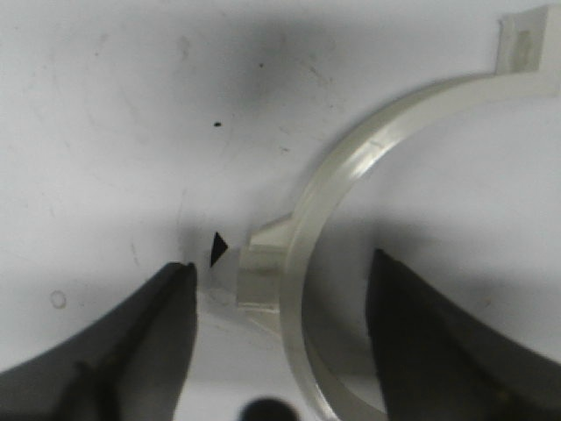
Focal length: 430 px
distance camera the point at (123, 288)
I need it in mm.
It's about 132 mm away.
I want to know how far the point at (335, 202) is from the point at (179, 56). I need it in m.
About 0.058 m, straight-line.
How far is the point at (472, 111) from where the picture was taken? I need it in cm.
About 12.3 cm from the camera.
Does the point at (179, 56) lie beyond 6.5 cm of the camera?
yes
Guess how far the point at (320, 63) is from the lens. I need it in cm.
Its depth is about 12.0 cm.
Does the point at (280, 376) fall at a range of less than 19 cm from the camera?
yes
